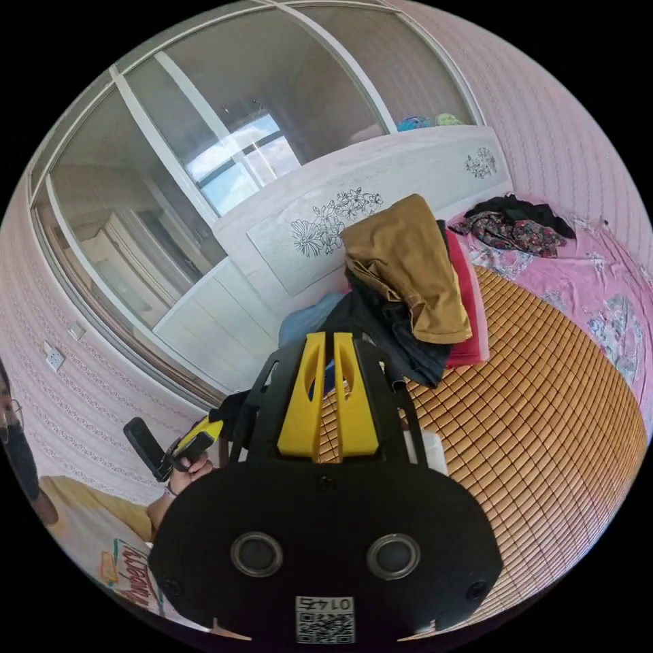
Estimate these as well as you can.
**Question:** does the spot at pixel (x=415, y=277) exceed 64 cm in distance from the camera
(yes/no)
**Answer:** No.

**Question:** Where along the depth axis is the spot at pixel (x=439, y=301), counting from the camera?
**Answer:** 30.7 cm.

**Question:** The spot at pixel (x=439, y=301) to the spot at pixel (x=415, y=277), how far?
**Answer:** 6.2 cm.

